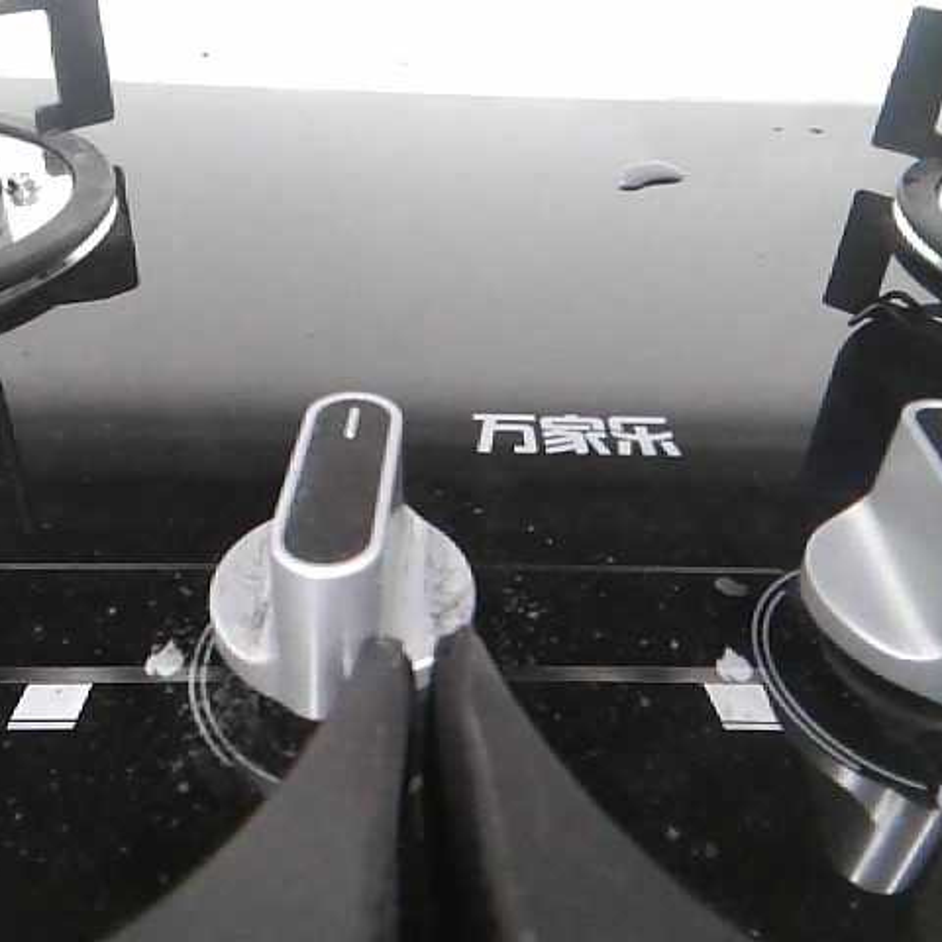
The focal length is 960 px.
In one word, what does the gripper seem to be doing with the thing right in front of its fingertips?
turning
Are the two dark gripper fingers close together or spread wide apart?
close together
How far must the end effector travel sideways and vertically to aim directly at the silver knob at (338, 560)?
11 mm to the left; 10 mm up.
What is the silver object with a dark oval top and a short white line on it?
a stove control knob
